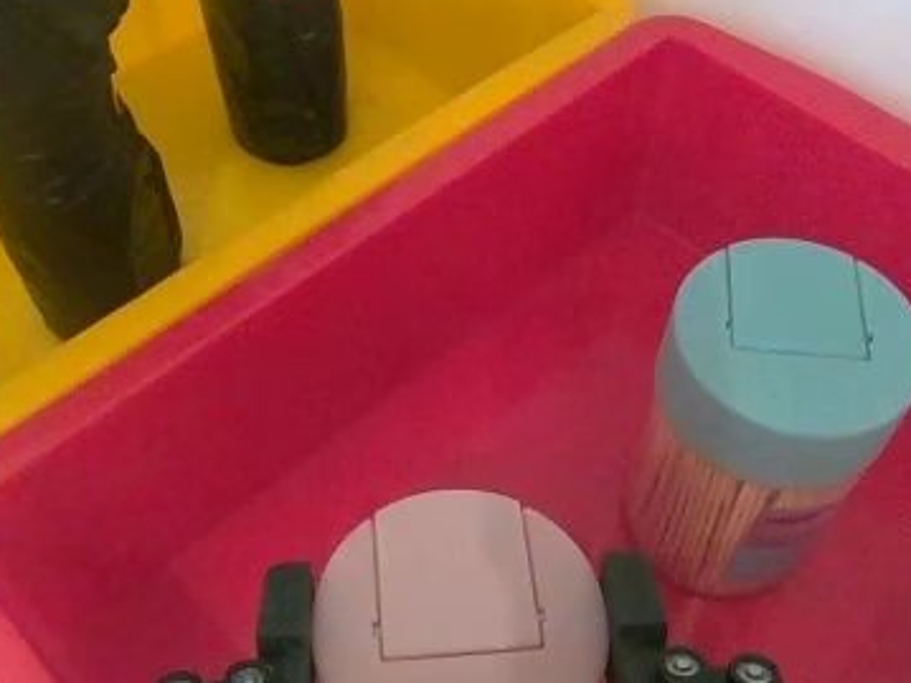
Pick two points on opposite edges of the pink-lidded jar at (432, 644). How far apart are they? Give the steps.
Real size ≈ 4.6 cm
Endpoints: (315, 644), (607, 644)
Size in pixels = 607 − 315 = 292 px
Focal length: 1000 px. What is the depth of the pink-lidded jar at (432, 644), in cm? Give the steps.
Depth = focal length × real size / size in pixels = 1000 × 4.6 / 292 = 15.8 cm
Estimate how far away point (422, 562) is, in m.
0.162
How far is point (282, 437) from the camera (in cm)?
25.4
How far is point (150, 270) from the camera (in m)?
0.278
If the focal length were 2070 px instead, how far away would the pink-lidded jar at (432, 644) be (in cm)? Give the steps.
Depth = focal length × real size / size in pixels = 2070 × 4.6 / 292 = 32.6 cm
